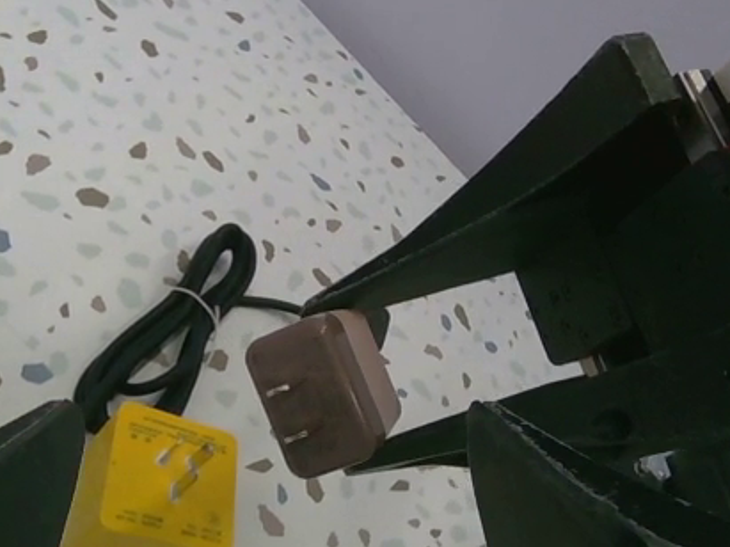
<question>The brown plug at (322, 393) is it farther from camera than the yellow plug at (148, 494)?</question>
<answer>no</answer>
<question>The spot at pixel (292, 432) vs the spot at pixel (13, 0): is the first one farther from the camera?</question>
<answer>no</answer>
<question>Along the viewing direction, how far away is the spot at pixel (416, 359)?</question>
<answer>around 53.3 centimetres</answer>
<question>Which object has the greater depth, the spot at pixel (135, 43) or the spot at pixel (363, 514)?</question>
<answer>the spot at pixel (135, 43)</answer>
<question>At what distance from the camera does the spot at pixel (144, 238) appear?</question>
<answer>around 43.1 centimetres</answer>
<question>The spot at pixel (144, 238) and the brown plug at (322, 393): distance?</question>
<answer>around 28.3 centimetres</answer>
